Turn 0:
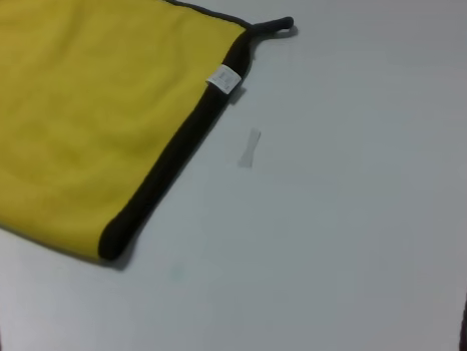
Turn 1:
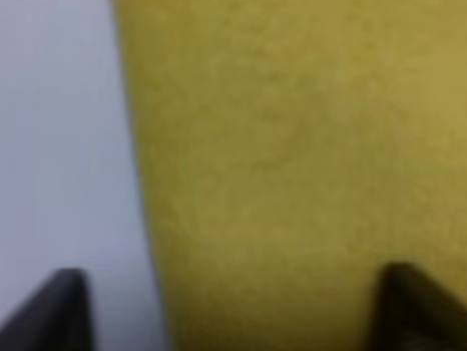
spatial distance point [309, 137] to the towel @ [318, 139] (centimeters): 0.2
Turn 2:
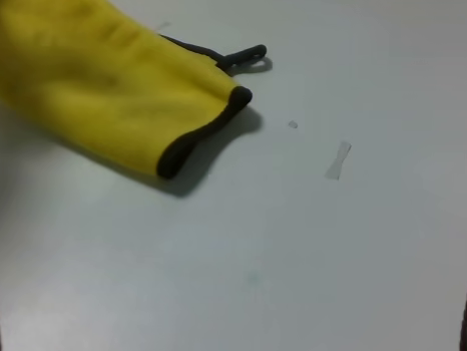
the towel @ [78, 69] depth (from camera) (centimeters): 48.8
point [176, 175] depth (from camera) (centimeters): 47.4
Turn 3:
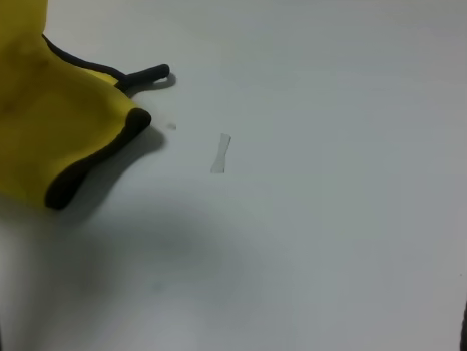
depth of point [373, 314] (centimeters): 39.8
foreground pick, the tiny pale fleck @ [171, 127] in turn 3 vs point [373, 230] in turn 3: point [373, 230] in turn 3
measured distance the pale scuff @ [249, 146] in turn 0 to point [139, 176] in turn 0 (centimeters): 9.1
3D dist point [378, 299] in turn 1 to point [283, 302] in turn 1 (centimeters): 1.8
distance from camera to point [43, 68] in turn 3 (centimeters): 47.5
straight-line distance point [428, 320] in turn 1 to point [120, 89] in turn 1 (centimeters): 6.2
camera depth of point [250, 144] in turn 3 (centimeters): 49.1
